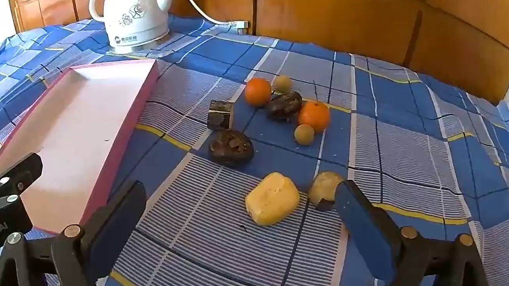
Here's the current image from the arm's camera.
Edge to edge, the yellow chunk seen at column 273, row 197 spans 4.6cm.
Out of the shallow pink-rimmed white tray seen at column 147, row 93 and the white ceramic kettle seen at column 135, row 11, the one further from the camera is the white ceramic kettle.
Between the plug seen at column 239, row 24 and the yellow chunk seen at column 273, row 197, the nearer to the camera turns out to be the yellow chunk.
